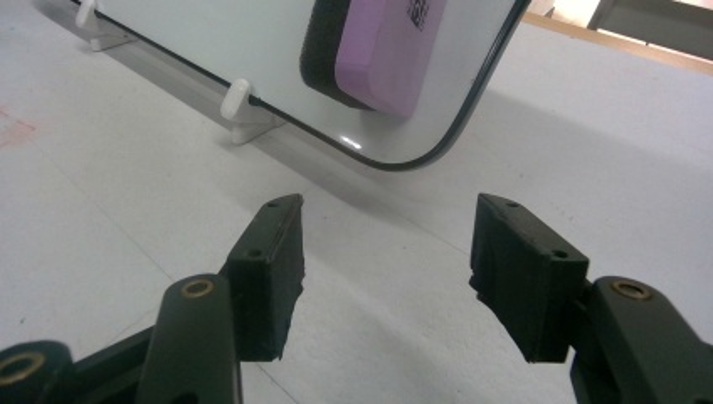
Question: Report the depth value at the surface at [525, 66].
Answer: Approximately 30.4 centimeters.

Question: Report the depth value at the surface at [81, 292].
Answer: Approximately 14.7 centimeters.

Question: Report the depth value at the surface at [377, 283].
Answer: Approximately 15.7 centimeters.

